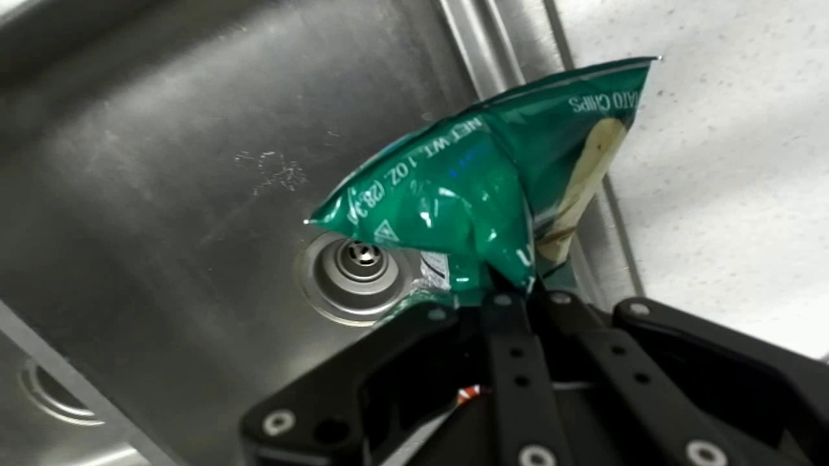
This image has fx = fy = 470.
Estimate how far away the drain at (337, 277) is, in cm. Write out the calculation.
True size ≈ 11.0 cm
Opposite edges: (299, 268), (404, 294)
Apparent size = sqrt((404 - 299)^2 + (294 - 268)^2) = 108 px
Depth = focal length * true size / apparent size = 470 * 11.0 / 108 = 47.9 cm
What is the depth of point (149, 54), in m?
0.369
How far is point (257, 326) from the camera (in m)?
0.500
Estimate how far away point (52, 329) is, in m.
0.356
